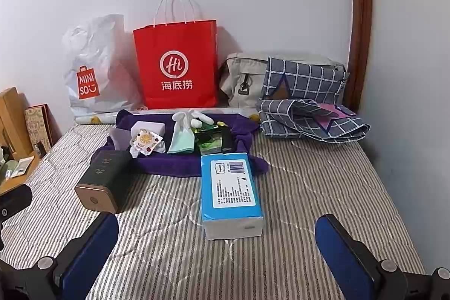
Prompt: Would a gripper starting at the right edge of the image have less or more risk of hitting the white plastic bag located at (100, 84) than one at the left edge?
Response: Less

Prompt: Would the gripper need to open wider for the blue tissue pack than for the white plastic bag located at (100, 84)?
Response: No

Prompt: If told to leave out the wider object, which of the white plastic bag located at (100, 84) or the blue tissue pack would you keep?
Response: The blue tissue pack

